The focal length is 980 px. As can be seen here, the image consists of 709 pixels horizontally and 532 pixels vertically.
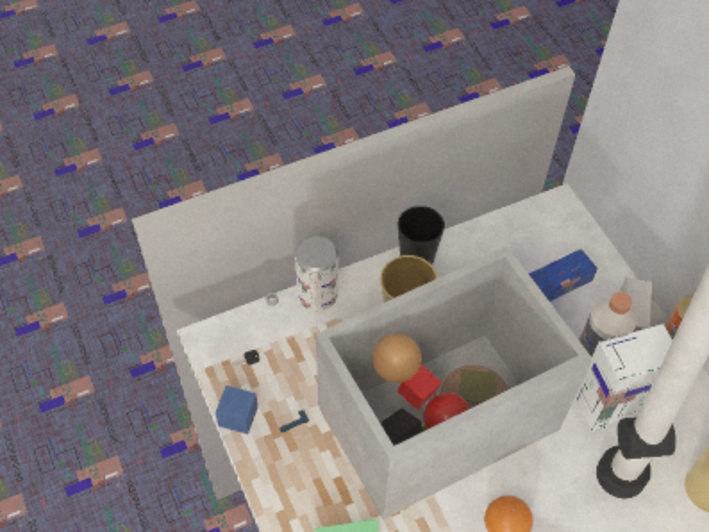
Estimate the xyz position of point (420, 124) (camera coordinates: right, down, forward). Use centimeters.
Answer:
(10.3, -22.2, 154.7)

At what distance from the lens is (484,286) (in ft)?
4.60

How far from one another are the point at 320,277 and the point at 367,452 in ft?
1.00

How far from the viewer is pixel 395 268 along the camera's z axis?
5.003 feet

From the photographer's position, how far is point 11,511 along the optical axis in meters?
2.34

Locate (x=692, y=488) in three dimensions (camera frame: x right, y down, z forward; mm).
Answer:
(473, 313, 1385)

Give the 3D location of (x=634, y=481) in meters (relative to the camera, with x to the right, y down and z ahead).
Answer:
(0.392, 0.302, 1.377)

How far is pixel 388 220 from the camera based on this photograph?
1709mm

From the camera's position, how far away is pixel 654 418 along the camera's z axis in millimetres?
1232

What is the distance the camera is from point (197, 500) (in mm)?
2364

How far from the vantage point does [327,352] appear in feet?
4.18

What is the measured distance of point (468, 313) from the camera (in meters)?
1.45

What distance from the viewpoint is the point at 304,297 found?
1539mm
